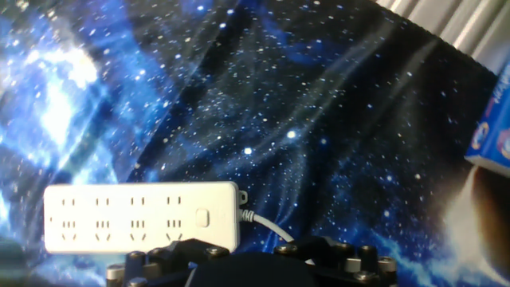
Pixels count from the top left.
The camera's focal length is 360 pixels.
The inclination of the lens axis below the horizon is 82 deg.
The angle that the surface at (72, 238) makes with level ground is 6 deg.
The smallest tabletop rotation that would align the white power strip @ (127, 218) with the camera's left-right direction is 2 deg.
